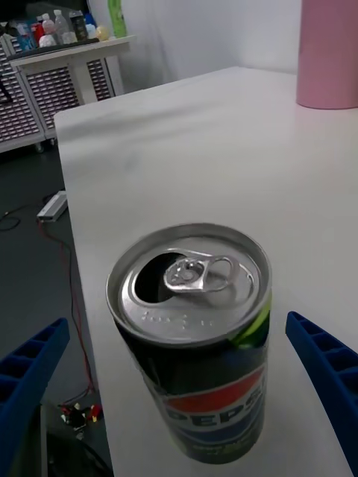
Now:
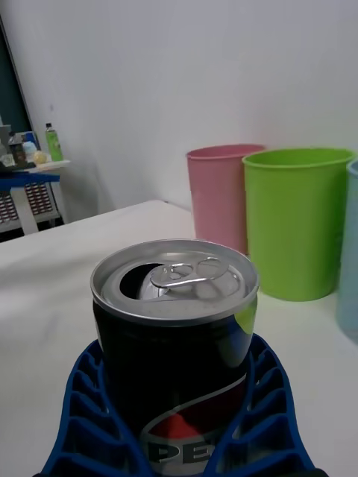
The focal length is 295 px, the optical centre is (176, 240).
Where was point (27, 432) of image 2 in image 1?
[119, 233]
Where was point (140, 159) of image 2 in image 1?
[220, 14]
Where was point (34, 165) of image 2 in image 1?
[97, 40]
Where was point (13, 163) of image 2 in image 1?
[75, 40]
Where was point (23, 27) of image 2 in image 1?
out of view
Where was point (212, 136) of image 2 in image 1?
out of view
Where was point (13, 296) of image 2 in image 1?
[89, 142]
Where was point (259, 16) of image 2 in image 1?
out of view
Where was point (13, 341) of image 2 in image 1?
[93, 172]
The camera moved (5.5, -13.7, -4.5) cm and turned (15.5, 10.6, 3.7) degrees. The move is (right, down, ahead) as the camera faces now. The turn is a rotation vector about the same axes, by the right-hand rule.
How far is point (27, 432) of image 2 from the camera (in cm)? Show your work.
In image 1: (119, 233)
Lens distortion: too large to triangulate
Depth ≈ 32.1 cm
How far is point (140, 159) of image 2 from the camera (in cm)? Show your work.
In image 1: (220, 14)
Lens distortion: too large to triangulate
Depth ≈ 114.9 cm
